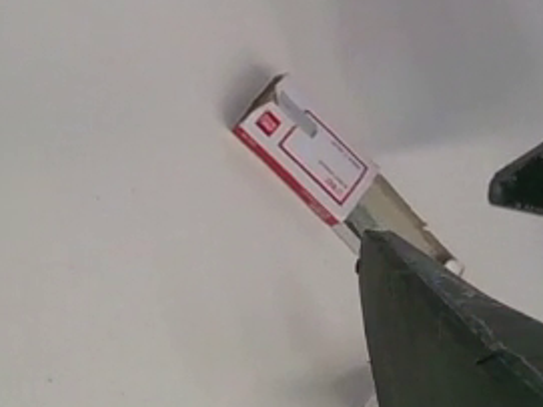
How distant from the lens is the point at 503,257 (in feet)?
1.596

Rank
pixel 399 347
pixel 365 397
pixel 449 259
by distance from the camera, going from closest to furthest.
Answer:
pixel 399 347 → pixel 365 397 → pixel 449 259

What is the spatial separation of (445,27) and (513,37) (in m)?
0.057

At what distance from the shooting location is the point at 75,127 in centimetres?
36.7

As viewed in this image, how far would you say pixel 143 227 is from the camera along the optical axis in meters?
0.372

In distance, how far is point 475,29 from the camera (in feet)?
1.745

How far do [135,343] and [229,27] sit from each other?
0.167 metres

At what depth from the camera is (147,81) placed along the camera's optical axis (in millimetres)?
393

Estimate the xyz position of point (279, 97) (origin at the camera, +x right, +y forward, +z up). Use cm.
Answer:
(0.3, 41.1, 5.1)

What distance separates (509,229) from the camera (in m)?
0.496

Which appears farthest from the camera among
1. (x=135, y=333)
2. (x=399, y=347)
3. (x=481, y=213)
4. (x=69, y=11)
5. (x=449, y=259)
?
(x=481, y=213)

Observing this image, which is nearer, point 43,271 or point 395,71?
point 43,271

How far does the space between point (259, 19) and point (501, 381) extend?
1.215 ft

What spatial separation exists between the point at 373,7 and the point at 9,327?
0.276m

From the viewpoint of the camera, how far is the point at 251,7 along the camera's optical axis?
1.446ft

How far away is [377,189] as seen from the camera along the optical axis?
17.50 inches

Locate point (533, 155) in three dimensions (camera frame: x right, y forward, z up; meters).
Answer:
(0.108, 0.371, 0.020)

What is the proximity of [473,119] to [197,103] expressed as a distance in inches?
7.12

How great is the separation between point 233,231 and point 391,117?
126mm

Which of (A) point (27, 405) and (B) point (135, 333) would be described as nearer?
(A) point (27, 405)

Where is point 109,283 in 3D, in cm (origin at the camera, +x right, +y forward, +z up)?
(-6.8, 35.6, -3.3)

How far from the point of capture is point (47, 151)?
14.05 inches

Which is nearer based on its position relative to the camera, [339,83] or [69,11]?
[69,11]
